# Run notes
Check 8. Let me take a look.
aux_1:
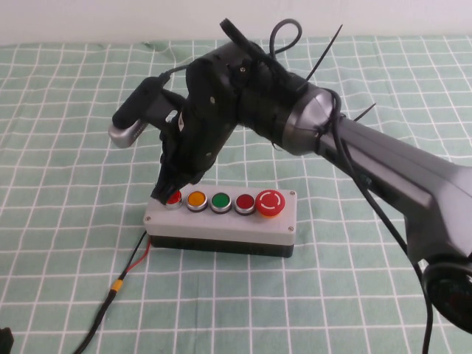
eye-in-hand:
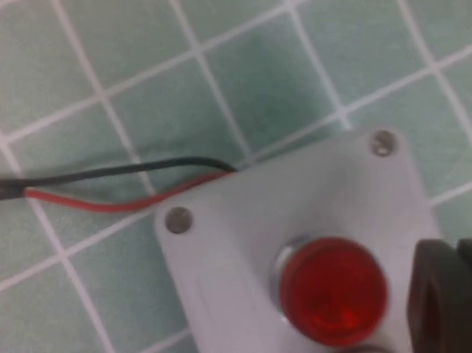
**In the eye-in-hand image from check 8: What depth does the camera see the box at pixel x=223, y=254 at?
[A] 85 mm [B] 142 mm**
B

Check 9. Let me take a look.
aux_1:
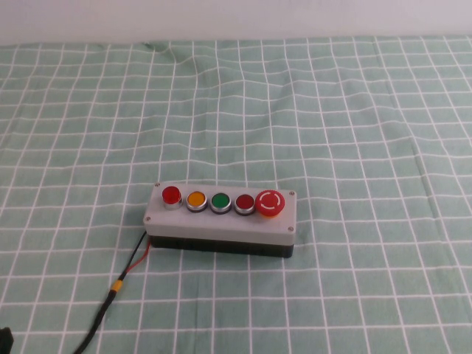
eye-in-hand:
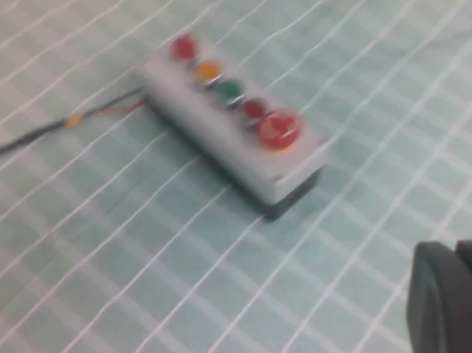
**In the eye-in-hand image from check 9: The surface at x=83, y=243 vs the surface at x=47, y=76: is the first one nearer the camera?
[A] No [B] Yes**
B

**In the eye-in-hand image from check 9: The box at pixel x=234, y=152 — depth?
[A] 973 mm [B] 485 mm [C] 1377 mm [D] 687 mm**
B

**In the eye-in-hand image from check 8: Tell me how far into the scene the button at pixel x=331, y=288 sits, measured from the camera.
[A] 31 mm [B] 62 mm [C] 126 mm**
C

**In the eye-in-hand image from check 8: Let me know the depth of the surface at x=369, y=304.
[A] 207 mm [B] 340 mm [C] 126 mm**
C

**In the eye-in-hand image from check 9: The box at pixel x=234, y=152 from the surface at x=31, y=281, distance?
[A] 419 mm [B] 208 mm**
B

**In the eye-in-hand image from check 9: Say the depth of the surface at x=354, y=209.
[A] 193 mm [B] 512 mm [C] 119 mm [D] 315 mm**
B

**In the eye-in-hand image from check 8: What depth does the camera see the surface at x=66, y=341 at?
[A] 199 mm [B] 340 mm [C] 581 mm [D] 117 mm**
A

